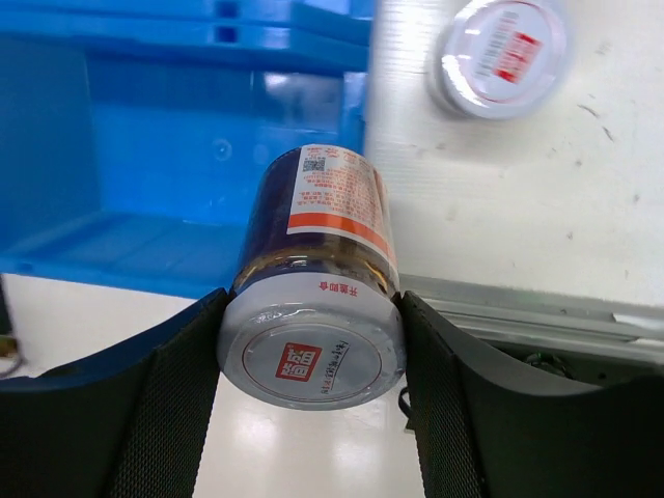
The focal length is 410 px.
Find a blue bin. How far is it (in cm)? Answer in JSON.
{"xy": [143, 127], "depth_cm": 32.2}
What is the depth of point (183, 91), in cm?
30.8
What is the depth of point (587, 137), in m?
0.285
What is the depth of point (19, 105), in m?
0.262
